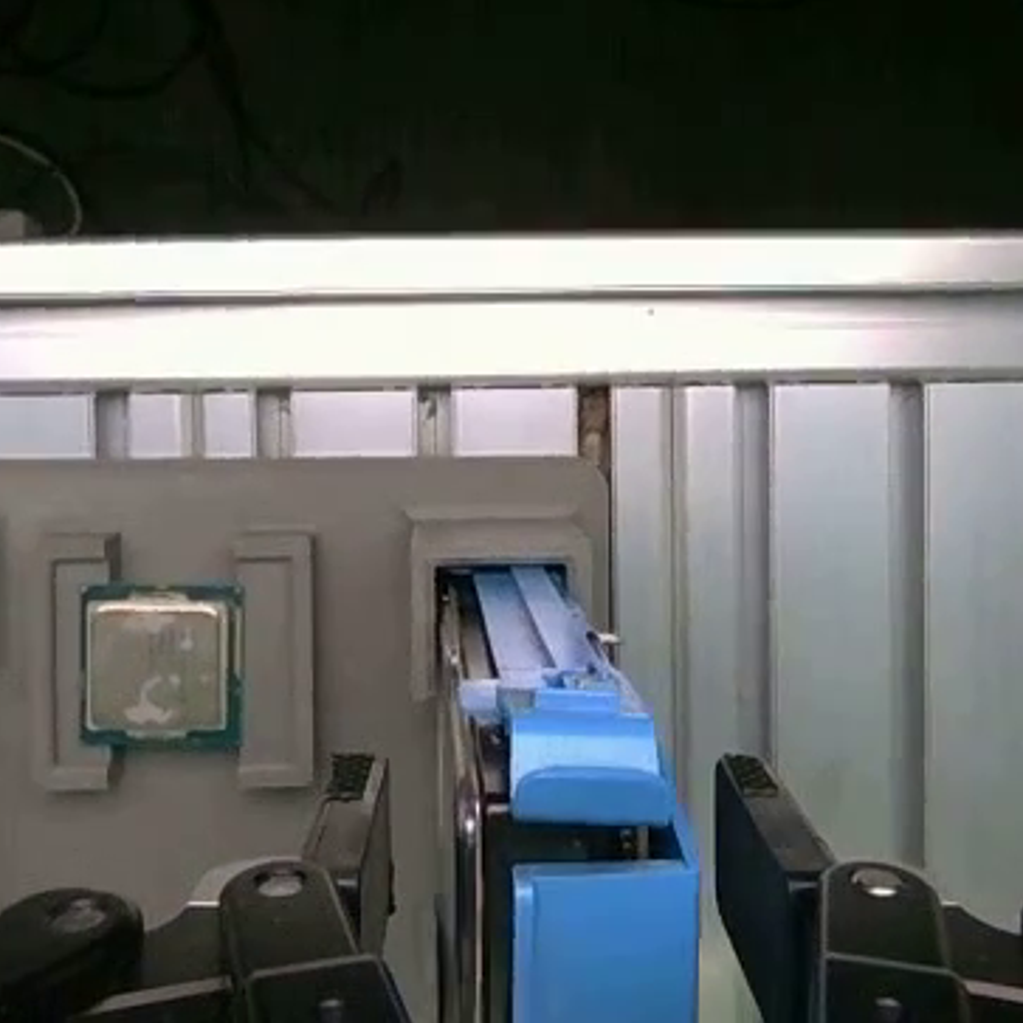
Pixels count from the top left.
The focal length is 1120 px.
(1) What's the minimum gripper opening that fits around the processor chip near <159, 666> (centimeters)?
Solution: Somewhere near 3.6 cm.
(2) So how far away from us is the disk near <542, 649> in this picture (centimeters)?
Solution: The depth is 17.8 cm.
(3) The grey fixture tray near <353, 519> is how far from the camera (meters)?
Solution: Its depth is about 0.269 m.
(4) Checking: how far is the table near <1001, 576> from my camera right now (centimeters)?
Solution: The camera is 28.5 cm from the table near <1001, 576>.
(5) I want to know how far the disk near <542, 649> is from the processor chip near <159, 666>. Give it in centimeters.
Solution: 11.7 cm
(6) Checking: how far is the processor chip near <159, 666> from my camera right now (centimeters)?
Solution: About 25.5 cm from the camera.
